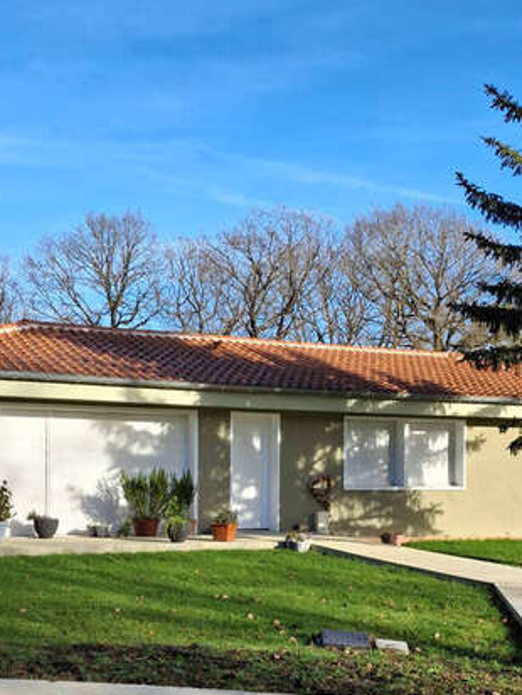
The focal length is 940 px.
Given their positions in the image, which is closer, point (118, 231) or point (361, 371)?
point (361, 371)

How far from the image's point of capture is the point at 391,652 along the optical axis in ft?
25.8

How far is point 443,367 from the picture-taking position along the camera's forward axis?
859 inches

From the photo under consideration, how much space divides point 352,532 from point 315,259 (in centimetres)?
2525

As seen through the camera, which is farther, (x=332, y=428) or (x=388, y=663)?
(x=332, y=428)

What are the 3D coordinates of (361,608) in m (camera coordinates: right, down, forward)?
(1.11, 2.89, 10.14)

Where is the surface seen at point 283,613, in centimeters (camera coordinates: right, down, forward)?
(24, 282, 968)

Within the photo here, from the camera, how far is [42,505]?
16.3m

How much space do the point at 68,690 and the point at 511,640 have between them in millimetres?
4602

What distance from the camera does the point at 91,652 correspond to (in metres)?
7.51

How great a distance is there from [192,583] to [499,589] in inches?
151

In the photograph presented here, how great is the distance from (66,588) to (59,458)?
589 cm

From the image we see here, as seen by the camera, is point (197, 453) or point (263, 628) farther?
point (197, 453)

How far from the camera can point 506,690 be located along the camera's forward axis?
6.58 metres

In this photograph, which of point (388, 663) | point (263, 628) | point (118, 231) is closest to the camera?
point (388, 663)

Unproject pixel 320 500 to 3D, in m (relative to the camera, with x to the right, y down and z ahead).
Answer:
(1.15, 2.93, 17.75)

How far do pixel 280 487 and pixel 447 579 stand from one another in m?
5.73

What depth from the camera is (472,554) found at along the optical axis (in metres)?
16.0

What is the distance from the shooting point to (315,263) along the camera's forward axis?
42056mm

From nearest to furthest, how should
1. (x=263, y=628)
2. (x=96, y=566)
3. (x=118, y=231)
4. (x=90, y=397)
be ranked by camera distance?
1. (x=263, y=628)
2. (x=96, y=566)
3. (x=90, y=397)
4. (x=118, y=231)

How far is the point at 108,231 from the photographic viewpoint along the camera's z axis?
44.1m

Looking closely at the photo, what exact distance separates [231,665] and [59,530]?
9.79 meters

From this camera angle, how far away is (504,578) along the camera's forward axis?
40.5 feet
